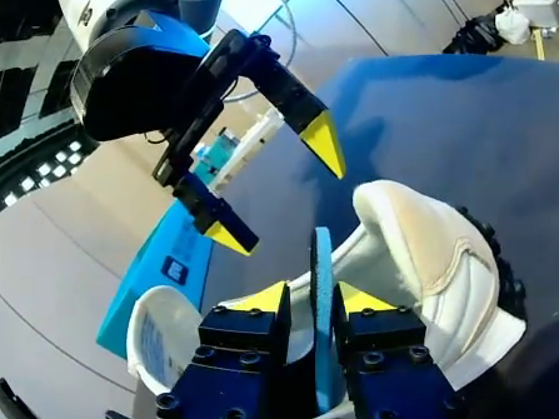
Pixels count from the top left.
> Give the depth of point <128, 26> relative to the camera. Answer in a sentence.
It's 103 millimeters away.
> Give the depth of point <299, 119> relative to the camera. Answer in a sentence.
It's 143 millimeters away.
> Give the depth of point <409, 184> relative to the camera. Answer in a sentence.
It's 249 millimeters away.
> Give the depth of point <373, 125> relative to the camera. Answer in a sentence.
It's 387 millimeters away.
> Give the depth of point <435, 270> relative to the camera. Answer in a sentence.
It's 74 millimeters away.
